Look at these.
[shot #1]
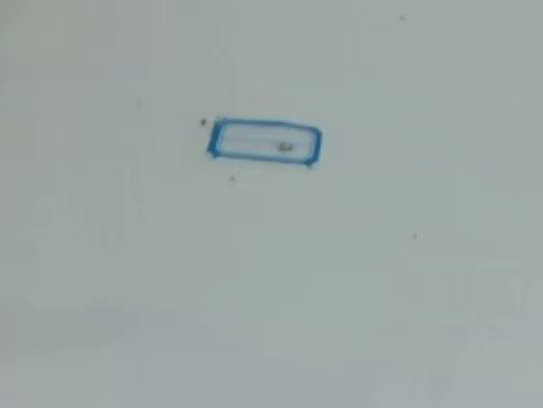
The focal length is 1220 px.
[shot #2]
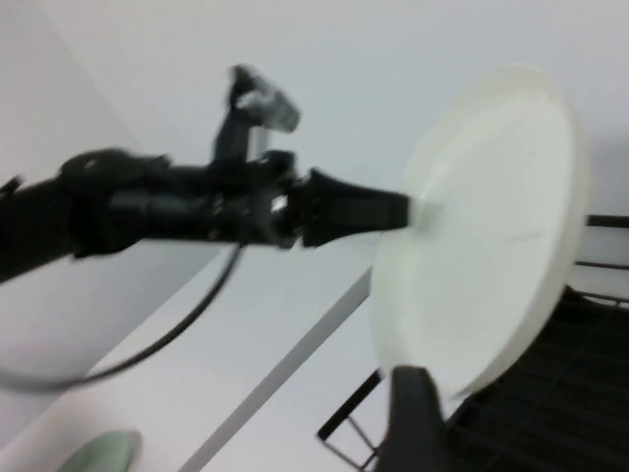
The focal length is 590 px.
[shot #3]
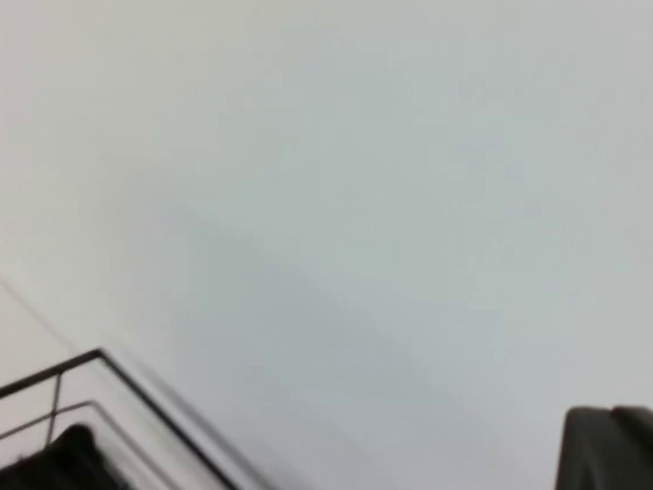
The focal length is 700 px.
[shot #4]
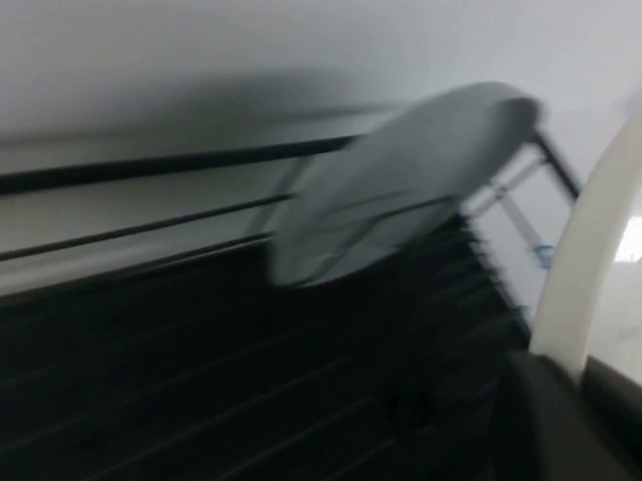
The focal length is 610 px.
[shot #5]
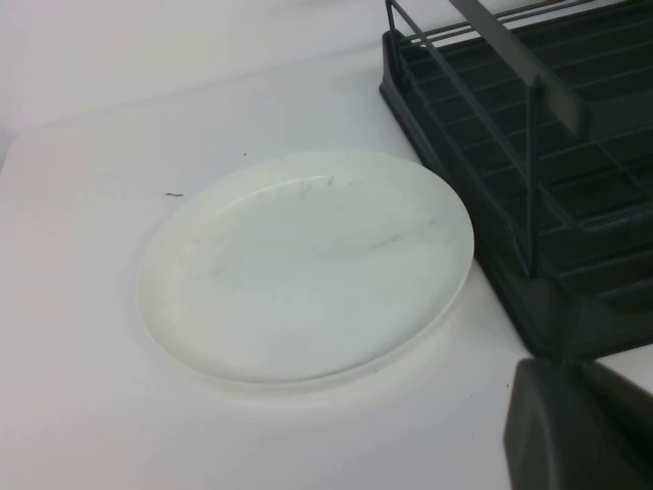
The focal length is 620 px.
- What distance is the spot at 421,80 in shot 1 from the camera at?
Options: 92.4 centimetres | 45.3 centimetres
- 45.3 centimetres
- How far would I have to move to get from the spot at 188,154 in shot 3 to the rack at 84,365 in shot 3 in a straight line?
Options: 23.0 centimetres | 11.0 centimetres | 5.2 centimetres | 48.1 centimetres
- 23.0 centimetres
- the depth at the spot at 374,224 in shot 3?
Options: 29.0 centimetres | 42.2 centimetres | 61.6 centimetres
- 42.2 centimetres
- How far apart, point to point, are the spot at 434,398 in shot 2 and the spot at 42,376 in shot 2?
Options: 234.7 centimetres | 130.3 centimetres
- 130.3 centimetres
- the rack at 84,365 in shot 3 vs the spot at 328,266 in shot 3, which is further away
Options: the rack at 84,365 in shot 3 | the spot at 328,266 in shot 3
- the rack at 84,365 in shot 3
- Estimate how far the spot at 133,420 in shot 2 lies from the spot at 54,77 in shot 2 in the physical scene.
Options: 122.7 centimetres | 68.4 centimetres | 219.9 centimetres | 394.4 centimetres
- 68.4 centimetres
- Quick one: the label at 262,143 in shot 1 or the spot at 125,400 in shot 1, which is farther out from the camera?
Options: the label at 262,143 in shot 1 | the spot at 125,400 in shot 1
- the label at 262,143 in shot 1
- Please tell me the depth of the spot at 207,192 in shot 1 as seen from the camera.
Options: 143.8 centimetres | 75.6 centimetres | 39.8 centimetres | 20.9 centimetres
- 39.8 centimetres
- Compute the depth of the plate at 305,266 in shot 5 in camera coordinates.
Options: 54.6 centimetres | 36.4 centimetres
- 36.4 centimetres
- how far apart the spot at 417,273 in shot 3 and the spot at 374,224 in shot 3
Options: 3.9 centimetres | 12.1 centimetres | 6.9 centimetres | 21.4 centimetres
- 3.9 centimetres
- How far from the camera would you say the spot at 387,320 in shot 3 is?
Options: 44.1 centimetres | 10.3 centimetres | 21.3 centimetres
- 44.1 centimetres
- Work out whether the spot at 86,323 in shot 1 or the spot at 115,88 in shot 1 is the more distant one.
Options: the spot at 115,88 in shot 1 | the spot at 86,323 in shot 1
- the spot at 115,88 in shot 1
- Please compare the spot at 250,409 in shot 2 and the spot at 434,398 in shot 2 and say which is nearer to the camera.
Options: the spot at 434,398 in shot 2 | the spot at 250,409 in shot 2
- the spot at 434,398 in shot 2
